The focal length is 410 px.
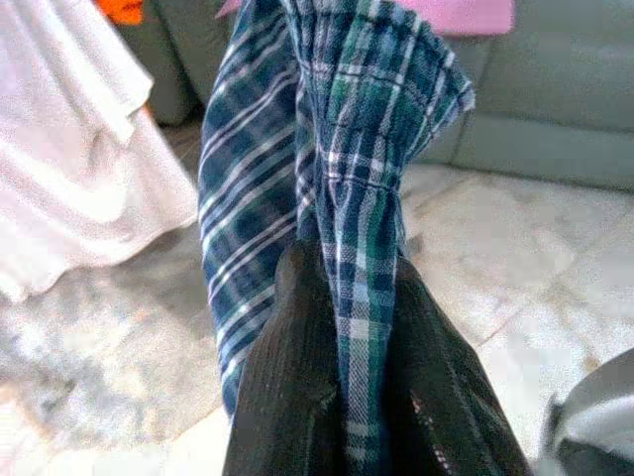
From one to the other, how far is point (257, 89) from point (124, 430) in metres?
0.802

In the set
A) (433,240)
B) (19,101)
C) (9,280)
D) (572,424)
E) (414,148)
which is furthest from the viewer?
(433,240)

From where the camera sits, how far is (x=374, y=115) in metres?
0.067

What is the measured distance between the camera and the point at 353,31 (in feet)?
0.220

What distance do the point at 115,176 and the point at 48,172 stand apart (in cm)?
10.4

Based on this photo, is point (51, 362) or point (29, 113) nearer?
point (29, 113)

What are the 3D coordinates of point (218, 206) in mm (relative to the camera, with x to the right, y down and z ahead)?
(-32, -9, 125)

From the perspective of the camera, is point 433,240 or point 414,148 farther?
point 433,240

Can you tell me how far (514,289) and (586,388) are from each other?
55.0 centimetres

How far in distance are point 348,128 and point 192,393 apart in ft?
2.659

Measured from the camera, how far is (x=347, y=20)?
0.221ft

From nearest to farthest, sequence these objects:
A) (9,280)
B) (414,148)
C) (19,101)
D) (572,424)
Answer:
1. (414,148)
2. (572,424)
3. (19,101)
4. (9,280)

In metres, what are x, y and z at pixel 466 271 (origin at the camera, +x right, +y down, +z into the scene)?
(0.334, 0.078, 0.919)

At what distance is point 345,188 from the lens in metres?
0.065

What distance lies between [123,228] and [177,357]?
288mm

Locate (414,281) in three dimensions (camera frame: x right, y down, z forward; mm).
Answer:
(17, 8, 73)

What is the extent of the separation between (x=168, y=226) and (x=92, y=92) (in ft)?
1.079

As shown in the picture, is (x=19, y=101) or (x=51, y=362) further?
(x=51, y=362)

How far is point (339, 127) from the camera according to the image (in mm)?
67

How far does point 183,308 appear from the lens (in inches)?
34.66

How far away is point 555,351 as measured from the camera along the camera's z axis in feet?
2.650

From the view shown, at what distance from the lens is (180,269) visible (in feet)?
3.099

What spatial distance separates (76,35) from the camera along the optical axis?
0.565 metres
